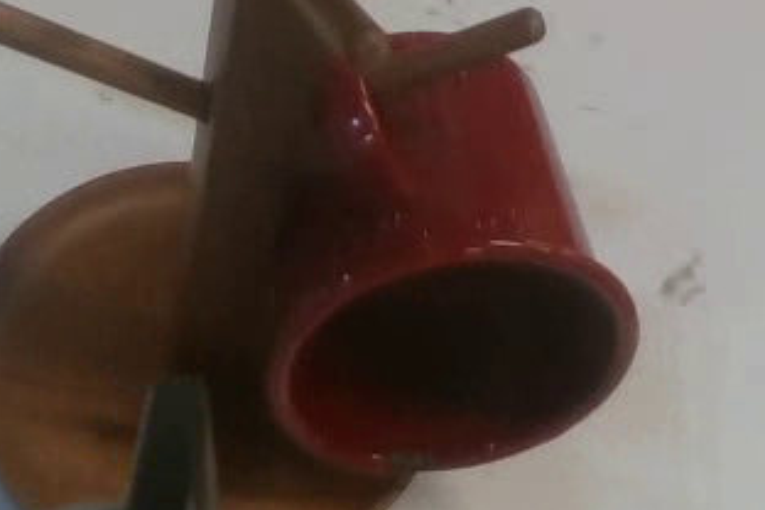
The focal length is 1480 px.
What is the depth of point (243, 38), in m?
0.331
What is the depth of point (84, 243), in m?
0.476
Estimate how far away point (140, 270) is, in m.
0.474
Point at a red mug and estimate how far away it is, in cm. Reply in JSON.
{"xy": [457, 332], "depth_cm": 44.9}
